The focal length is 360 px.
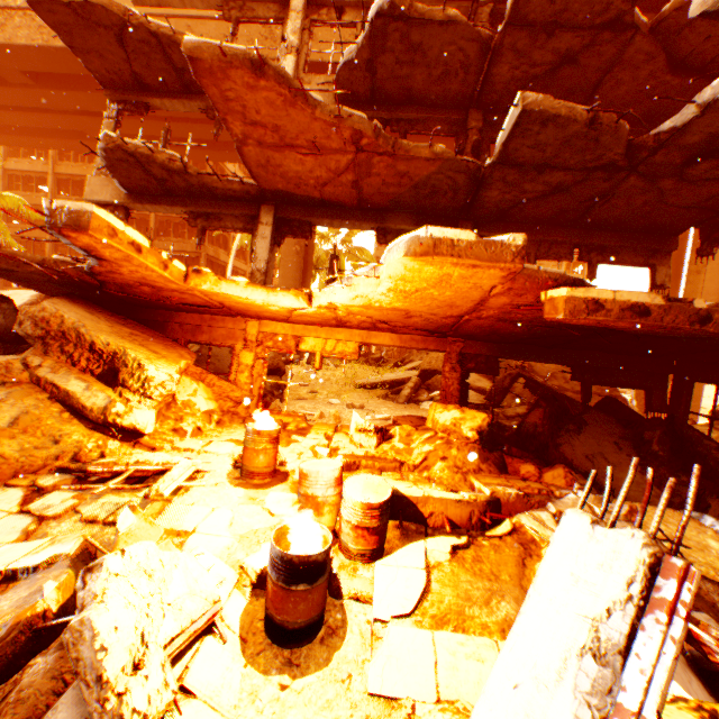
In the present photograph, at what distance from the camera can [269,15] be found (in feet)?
32.8

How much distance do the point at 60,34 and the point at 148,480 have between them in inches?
412

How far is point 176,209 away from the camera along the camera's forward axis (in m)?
9.48

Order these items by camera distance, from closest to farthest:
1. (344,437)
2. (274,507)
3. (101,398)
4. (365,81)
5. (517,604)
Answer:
1. (517,604)
2. (274,507)
3. (101,398)
4. (344,437)
5. (365,81)

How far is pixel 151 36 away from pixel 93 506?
32.7 ft

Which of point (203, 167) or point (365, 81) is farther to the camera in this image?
point (203, 167)

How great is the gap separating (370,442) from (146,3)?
45.7 feet

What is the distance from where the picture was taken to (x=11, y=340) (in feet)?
25.1

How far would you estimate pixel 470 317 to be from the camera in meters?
6.50

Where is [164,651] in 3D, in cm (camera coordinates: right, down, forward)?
(-128, 191, 236)

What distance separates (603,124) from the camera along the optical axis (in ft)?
18.6

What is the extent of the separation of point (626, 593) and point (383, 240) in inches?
347

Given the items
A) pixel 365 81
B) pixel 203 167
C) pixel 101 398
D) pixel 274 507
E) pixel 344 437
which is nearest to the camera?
pixel 274 507

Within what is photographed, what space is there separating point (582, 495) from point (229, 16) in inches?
552

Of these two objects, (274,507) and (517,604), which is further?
(274,507)

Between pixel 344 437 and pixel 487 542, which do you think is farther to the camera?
pixel 344 437

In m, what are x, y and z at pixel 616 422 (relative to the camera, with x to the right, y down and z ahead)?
(5.04, 1.25, 7.06)

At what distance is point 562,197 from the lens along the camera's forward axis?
7.57 meters

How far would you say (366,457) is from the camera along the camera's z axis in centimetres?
644

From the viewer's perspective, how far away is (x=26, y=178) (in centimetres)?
3647

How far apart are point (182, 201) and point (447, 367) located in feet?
26.3

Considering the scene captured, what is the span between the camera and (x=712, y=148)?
19.4ft

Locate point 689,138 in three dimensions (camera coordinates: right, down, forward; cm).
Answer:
(523, -350, 571)
